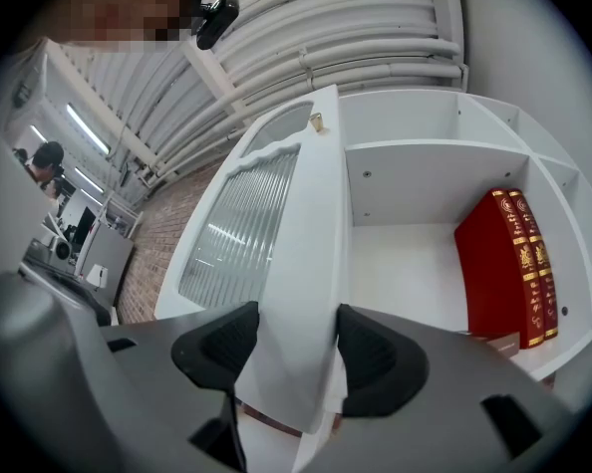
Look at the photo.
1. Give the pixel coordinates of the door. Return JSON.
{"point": [289, 278]}
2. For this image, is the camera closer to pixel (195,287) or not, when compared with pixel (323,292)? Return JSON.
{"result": false}
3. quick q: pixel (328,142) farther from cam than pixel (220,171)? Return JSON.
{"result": false}
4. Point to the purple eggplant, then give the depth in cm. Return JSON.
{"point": null, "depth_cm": null}
